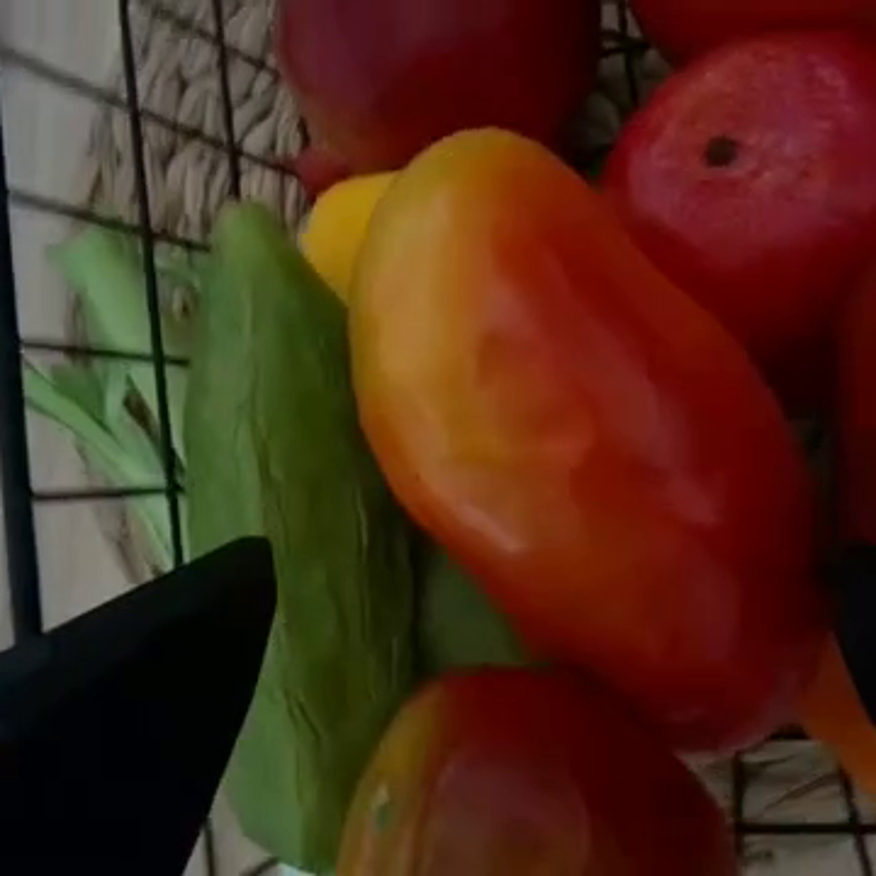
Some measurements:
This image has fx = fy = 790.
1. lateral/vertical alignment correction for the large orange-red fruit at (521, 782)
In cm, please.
left 0.7 / down 1.9
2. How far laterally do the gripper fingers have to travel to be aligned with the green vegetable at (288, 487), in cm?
left 4.5
